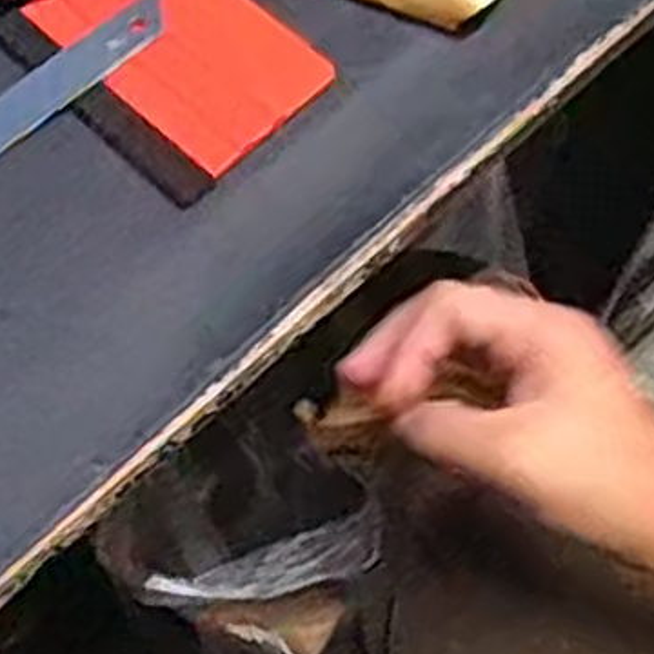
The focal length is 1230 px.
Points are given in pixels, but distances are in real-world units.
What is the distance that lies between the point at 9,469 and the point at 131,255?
0.079 metres

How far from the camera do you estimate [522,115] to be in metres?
0.419

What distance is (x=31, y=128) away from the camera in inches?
15.92

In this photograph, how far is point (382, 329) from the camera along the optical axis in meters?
0.449

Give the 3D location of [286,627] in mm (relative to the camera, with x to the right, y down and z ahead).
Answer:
(-20, 143, 586)

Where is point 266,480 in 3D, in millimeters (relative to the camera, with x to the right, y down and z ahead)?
(-33, 83, 663)

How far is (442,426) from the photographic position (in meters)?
0.416

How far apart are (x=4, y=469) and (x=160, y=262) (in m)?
0.082

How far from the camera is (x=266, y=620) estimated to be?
58.5cm

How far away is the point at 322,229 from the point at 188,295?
4.7 centimetres

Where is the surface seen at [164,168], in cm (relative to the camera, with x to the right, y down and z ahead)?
(-5.3, -5.2, 39.7)

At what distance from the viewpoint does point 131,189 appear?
39.6cm

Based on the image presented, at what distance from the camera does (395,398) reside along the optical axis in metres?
0.436

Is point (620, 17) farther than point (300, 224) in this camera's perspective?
Yes

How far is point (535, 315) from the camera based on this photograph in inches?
16.58

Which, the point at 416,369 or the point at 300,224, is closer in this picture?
the point at 300,224

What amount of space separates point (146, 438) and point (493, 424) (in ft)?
0.381

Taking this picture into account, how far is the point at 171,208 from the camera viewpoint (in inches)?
15.49
